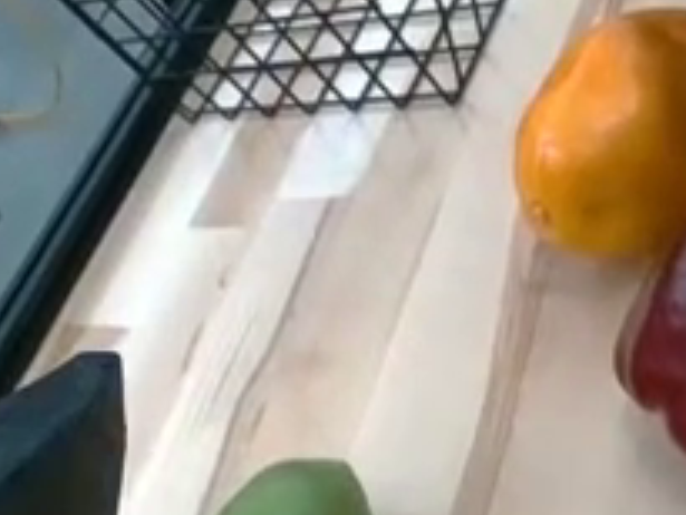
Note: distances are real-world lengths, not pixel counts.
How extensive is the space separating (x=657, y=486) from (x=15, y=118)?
2.505 m

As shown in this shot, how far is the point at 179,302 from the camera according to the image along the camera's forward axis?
463mm

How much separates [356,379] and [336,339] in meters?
0.023

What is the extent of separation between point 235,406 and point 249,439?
0.017 metres

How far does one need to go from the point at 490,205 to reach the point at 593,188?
8.5 cm

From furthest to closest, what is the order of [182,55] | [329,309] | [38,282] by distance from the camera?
[182,55] → [38,282] → [329,309]

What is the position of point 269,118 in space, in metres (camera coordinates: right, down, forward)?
(-0.036, -0.067, 0.518)

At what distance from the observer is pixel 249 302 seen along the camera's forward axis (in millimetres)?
442

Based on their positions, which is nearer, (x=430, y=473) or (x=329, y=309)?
(x=430, y=473)

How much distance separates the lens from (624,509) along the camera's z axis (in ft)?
1.014

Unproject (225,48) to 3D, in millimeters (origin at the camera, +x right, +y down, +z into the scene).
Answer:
(-63, -113, 578)

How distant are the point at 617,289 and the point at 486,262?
0.053 metres

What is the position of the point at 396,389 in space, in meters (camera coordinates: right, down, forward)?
(0.018, 0.045, 0.377)

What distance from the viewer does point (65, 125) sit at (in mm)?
2467

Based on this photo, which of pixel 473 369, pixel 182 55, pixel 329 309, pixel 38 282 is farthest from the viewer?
pixel 182 55

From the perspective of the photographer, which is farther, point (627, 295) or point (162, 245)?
point (162, 245)

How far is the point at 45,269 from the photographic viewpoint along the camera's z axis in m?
0.498

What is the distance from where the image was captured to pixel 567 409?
33.8cm

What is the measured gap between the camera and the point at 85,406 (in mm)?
92

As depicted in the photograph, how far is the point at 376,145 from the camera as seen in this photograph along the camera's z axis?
0.465 meters

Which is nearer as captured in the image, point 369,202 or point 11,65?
point 369,202

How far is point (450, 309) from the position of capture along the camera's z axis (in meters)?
0.387

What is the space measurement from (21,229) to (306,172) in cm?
191.8
